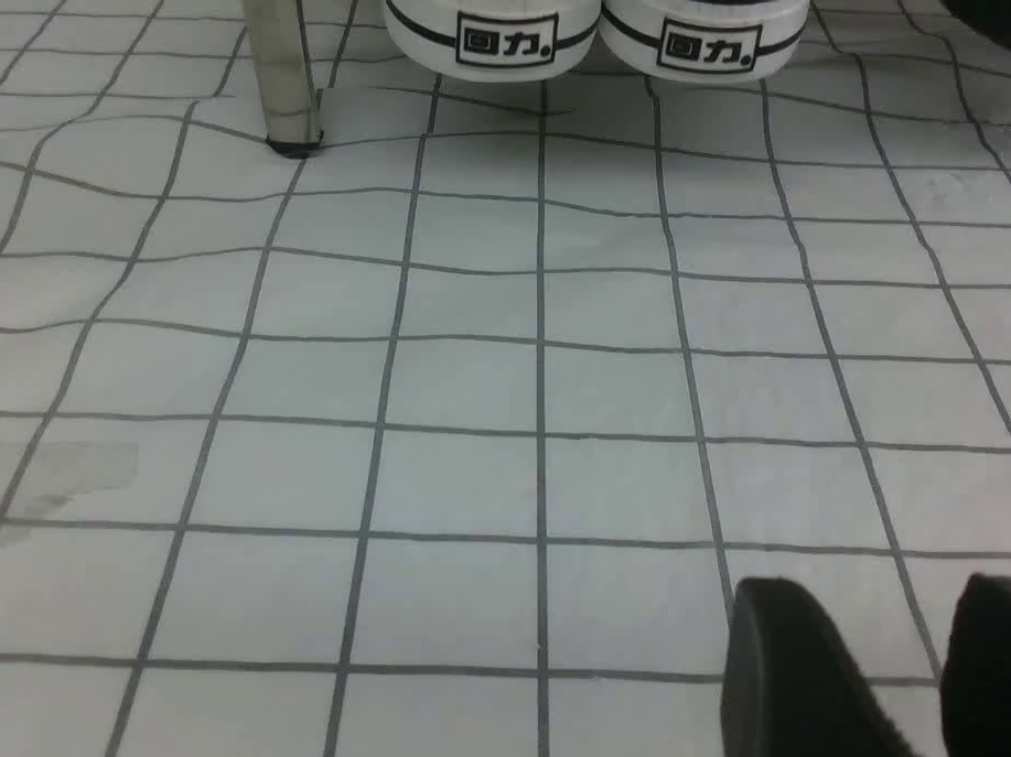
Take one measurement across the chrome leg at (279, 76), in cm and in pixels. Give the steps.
Actual size: about 2.0 cm
Endpoints: (258, 80), (310, 72)
Apparent size = sqrt((310 - 258)^2 + (80 - 72)^2) = 53 px
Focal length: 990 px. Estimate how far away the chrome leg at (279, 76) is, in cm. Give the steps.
Distance from the camera = focal length * actual size / apparent size = 990 * 2.0 / 53 = 37.4 cm
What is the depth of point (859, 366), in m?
0.320
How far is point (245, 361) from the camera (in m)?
0.313
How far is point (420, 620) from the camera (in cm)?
24.9
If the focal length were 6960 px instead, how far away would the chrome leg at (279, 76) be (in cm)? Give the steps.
Distance from the camera = focal length * actual size / apparent size = 6960 * 2.0 / 53 = 262.6 cm
